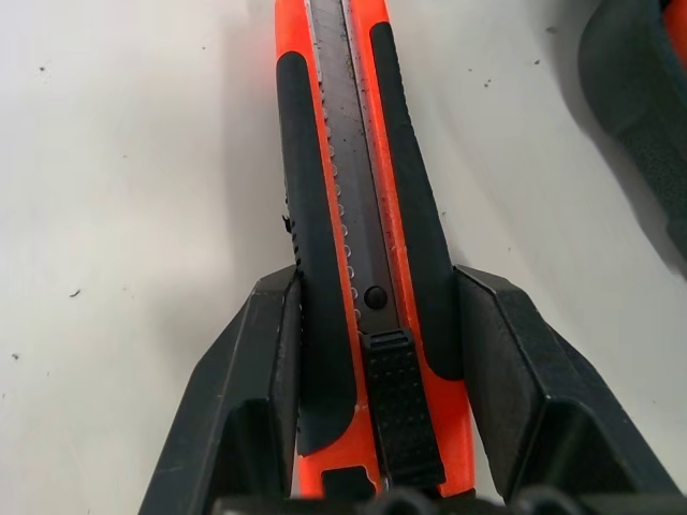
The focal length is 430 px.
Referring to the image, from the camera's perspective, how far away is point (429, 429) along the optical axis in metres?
0.08

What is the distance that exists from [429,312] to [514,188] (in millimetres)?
48

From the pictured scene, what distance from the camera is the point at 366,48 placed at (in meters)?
0.10

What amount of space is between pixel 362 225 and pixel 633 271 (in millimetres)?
77

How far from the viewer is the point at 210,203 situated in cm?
10.2

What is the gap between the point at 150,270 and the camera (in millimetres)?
98

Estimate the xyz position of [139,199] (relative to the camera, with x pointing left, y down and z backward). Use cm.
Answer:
(4.9, -1.4, -10.1)

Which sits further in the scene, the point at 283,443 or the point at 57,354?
the point at 57,354

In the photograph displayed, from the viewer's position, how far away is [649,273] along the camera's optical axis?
11.2 centimetres

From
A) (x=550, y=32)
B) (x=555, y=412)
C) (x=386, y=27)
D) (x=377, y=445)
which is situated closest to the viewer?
(x=555, y=412)

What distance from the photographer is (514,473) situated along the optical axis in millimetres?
66

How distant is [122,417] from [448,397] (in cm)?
6.9

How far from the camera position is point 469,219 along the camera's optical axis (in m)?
0.11

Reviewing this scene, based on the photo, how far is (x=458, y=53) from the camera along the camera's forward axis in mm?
118

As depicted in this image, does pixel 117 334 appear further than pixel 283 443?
Yes

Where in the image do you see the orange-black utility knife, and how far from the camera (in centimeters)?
[354,215], 9.2 centimeters

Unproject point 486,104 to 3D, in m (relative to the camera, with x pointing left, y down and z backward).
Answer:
(-0.040, -0.043, -0.117)

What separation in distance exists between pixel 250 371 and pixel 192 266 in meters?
0.04
